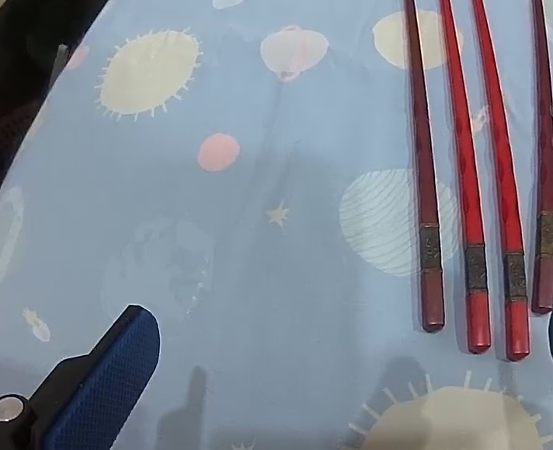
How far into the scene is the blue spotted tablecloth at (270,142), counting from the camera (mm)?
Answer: The depth at the blue spotted tablecloth at (270,142) is 209 millimetres.
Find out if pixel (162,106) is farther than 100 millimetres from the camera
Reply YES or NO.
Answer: YES
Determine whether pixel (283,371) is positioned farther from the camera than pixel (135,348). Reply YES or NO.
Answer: YES
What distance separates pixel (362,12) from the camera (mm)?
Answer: The estimated depth of pixel (362,12) from the camera is 236 millimetres.
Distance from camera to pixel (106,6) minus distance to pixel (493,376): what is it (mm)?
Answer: The range offset of pixel (106,6) beyond pixel (493,376) is 153 millimetres.
